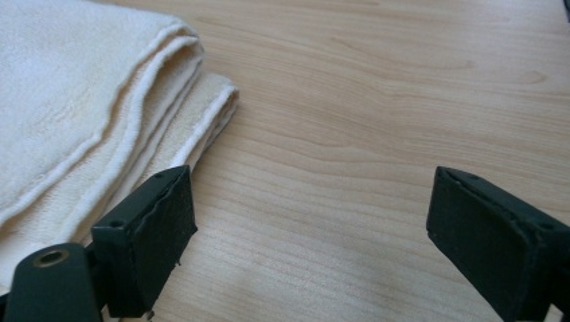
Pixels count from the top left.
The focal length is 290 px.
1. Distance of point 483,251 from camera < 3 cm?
No.
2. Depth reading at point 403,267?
12.5 cm from the camera.
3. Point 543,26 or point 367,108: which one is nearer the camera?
Pretty sure it's point 367,108.
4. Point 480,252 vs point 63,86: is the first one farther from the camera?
No.
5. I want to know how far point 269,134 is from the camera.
About 17.1 cm from the camera.
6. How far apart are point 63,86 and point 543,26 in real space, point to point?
About 31.1 cm apart.
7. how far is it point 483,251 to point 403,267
The distance is about 5.7 cm.
